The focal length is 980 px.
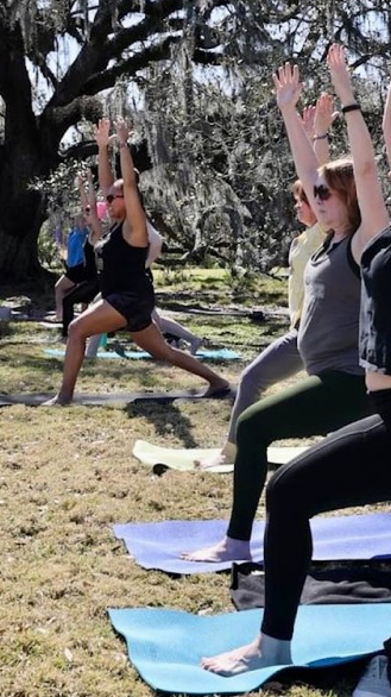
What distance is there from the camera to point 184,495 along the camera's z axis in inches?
201

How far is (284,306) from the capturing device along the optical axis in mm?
15992

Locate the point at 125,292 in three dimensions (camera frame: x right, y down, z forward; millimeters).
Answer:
(-488, -393, 6796)

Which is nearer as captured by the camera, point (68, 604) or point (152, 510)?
point (68, 604)

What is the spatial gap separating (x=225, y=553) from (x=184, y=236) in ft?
44.8

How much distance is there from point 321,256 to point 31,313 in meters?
10.4

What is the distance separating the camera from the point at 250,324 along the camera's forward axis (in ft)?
43.6

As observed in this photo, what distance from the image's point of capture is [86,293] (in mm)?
10639

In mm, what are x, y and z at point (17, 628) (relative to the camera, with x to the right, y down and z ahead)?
(-603, 941, 3400)

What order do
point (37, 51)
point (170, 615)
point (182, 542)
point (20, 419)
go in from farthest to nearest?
point (37, 51) > point (20, 419) > point (182, 542) > point (170, 615)

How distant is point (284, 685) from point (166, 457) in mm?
2800

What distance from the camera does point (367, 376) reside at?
284 centimetres

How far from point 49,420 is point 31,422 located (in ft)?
0.41

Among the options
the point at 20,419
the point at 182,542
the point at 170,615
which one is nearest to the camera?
the point at 170,615

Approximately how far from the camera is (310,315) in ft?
13.0

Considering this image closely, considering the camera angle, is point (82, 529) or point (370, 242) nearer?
point (370, 242)

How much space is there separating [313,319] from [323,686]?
1464 mm

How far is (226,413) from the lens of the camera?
722 centimetres

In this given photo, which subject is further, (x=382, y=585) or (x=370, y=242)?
(x=382, y=585)

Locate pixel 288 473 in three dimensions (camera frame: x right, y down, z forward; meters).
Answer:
(0.26, 0.36, 2.85)

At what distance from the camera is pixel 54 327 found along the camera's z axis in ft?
40.3

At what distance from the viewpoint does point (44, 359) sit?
965 cm

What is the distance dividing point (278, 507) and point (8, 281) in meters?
15.1
